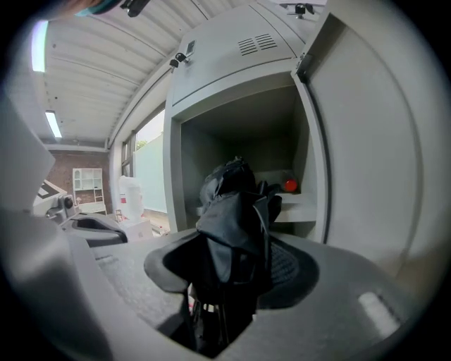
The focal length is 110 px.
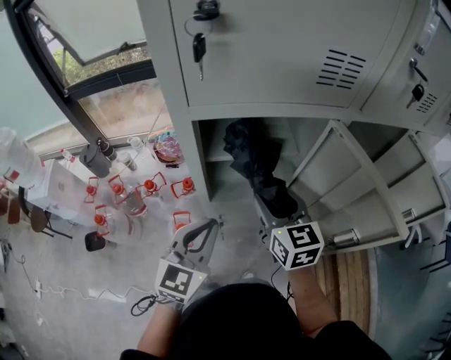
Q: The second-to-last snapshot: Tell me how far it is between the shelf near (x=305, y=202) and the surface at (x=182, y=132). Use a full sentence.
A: In the real scene, the shelf near (x=305, y=202) and the surface at (x=182, y=132) are separated by 14 inches, point to point.
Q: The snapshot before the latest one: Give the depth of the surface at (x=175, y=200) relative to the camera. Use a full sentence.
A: The distance from the camera to the surface at (x=175, y=200) is 8 inches.
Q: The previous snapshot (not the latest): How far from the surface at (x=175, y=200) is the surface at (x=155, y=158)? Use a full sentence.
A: The surface at (x=175, y=200) lies at a distance from the surface at (x=155, y=158) of about 71 inches.
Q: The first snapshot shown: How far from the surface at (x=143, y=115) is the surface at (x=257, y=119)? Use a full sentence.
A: The actual distance between the surface at (x=257, y=119) and the surface at (x=143, y=115) is close to 99 inches.
